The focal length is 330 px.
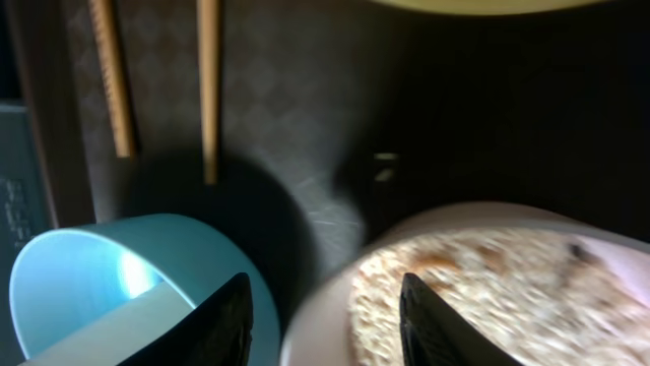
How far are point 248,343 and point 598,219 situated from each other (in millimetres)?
112

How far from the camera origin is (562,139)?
9.8cm

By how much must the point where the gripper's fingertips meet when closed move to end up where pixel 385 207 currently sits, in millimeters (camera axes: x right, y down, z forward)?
(24, -25, 28)

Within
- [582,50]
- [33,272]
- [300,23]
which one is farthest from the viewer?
[33,272]

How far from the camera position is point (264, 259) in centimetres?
14.7

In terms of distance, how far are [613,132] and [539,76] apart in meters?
0.026

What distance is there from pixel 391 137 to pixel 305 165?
3.5cm

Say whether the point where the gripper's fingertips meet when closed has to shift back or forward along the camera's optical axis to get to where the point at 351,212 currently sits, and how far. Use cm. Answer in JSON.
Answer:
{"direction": "forward", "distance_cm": 3.2}

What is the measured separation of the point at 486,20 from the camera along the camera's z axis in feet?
0.317

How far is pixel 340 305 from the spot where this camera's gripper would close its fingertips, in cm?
3.3

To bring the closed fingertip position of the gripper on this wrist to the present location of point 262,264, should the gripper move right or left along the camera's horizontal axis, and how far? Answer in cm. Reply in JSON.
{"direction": "left", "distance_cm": 2.7}

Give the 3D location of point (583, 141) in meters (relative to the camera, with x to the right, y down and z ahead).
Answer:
(0.077, -0.012, 0.097)

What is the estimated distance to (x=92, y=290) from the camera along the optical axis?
16.8 centimetres

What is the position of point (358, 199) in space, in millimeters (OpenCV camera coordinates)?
(14, 7, 125)

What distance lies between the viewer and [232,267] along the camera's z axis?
0.435ft

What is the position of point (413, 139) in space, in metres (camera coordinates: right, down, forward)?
(0.031, -0.014, 0.113)

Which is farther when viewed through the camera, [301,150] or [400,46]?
[301,150]

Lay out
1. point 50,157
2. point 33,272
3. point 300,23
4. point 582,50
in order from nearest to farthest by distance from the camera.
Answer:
1. point 582,50
2. point 300,23
3. point 33,272
4. point 50,157

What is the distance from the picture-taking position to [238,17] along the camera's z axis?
0.397 ft

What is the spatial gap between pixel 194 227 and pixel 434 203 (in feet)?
0.325

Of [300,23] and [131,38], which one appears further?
[131,38]

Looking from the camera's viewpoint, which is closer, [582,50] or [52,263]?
[582,50]

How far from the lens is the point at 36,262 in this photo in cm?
13.3

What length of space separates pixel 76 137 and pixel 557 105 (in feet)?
0.664

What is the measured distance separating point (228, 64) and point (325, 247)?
8.2 cm

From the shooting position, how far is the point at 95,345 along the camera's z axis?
0.372 ft

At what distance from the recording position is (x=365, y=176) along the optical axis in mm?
122
